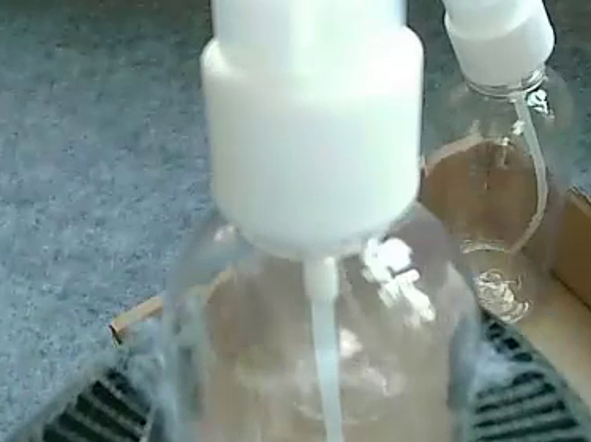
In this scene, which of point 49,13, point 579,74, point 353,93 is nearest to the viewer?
point 353,93

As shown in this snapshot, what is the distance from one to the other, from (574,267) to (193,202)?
0.516 feet

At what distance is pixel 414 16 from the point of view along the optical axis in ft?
1.237

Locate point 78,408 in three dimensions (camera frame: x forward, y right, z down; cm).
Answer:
(9.9, -3.1, 2.7)

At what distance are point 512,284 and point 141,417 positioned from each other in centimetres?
18.8

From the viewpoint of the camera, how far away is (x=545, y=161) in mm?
209

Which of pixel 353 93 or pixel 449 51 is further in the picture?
pixel 449 51

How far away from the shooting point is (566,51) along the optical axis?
0.342 metres

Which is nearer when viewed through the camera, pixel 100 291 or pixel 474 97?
pixel 474 97

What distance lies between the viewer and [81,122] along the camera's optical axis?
1.211ft

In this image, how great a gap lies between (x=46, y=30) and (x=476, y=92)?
0.323 m

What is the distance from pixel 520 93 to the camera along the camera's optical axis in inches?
7.36

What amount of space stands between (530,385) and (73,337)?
218mm

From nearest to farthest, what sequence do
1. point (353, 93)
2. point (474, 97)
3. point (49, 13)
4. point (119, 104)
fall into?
point (353, 93) < point (474, 97) < point (119, 104) < point (49, 13)

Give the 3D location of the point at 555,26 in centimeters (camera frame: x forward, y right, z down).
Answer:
(35.4, 12.4, -9.4)

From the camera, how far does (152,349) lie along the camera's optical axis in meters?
0.112

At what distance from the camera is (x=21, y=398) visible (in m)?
0.268

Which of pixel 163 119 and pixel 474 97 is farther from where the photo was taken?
pixel 163 119

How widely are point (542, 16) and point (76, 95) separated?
27.6 cm

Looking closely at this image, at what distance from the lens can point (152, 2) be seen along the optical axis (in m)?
0.428

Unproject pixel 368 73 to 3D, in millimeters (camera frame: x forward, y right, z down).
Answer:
(83, 8, -17)

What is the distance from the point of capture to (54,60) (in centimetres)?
40.9

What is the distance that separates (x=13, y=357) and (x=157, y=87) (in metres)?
0.164
